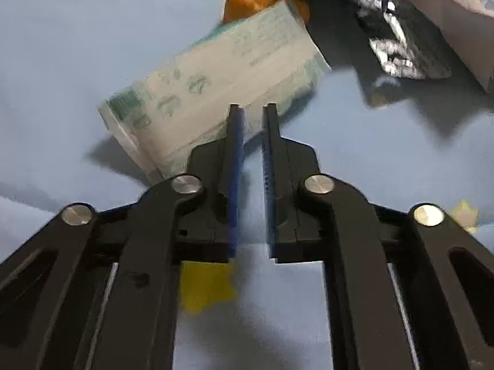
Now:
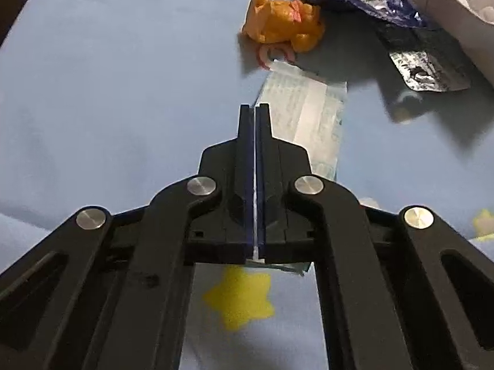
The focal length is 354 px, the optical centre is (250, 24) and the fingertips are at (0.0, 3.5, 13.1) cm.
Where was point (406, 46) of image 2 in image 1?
[385, 31]
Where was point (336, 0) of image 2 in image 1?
out of view
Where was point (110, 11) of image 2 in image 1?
out of view
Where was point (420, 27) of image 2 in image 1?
[400, 13]
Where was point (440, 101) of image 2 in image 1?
[418, 88]
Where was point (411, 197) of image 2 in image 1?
[387, 184]
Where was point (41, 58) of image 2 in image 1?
[17, 29]
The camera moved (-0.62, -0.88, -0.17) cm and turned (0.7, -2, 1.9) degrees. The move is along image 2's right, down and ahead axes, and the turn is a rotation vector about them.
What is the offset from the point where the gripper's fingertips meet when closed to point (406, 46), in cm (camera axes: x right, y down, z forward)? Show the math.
Same point in image 1: (385, 31)
Lens distortion: too large to triangulate
Depth ≈ 18.7 cm
Right of the camera ≈ 8.8 cm
Down from the camera ≈ 1.2 cm
Offset = (right, down, depth) − fingertips = (8.8, 1.2, 18.7) − (0.0, 3.5, 13.1) = (8.8, -2.3, 5.6) cm
Would closing now pinch that exact spot? no
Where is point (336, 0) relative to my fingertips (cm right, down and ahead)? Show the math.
Same point in image 1: out of view, so can't triangulate
Depth ≈ 18.5 cm
Right of the camera = (x − centre x) × depth ÷ focal length = (336 − 250) × 18.5 ÷ 354 = 4.5 cm
Down from the camera = (y − centre y) × depth ÷ focal length = (0 − 24) × 18.5 ÷ 354 = -1.3 cm
Offset = (right, down, depth) − fingertips = (4.5, -1.3, 18.5) − (0.0, 3.5, 13.1) = (4.5, -4.8, 5.4) cm
Would closing now pinch that exact spot? no
